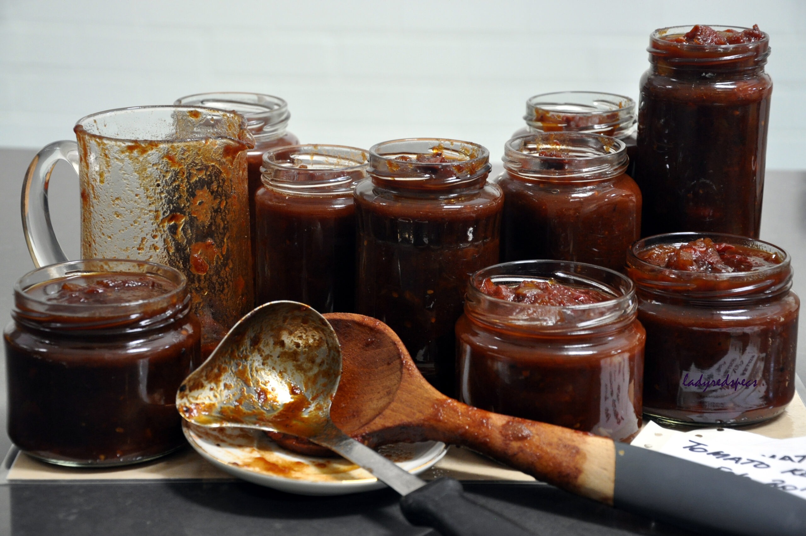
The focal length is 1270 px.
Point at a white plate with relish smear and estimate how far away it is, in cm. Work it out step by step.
Position in the image: (296, 467)
Opposite edges: (189, 442), (436, 462)
Span in pixels = sqrt((436 - 189)^2 + (462 - 442)^2) = 248 px
Actual span ≈ 12.9 cm
Distance from the camera = focal length * actual span / span in pixels = 1270 * 12.9 / 248 = 66.1 cm
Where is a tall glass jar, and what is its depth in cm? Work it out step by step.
Position in the image: (425, 242)
Opposite edges: (425, 378), (428, 138)
Span in pixels = sqrt((428 - 425)^2 + (378 - 138)^2) = 240 px
Actual span ≈ 13.8 cm
Distance from the camera = focal length * actual span / span in pixels = 1270 * 13.8 / 240 = 73.0 cm
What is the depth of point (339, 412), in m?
0.704
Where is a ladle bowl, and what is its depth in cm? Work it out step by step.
Position in the image: (268, 373)
Opposite edges: (180, 412), (337, 342)
Span in pixels = sqrt((337 - 180)^2 + (412 - 342)^2) = 172 px
Actual span ≈ 9.6 cm
Distance from the camera = focal length * actual span / span in pixels = 1270 * 9.6 / 172 = 70.9 cm
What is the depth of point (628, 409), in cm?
69.2
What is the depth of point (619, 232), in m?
0.761
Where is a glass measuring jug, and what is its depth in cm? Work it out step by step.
Position in the image: (157, 200)
Opposite edges: (55, 142), (249, 258)
Span in pixels = sqrt((249 - 55)^2 + (258 - 142)^2) = 226 px
Actual span ≈ 13.3 cm
Distance from the camera = focal length * actual span / span in pixels = 1270 * 13.3 / 226 = 74.7 cm
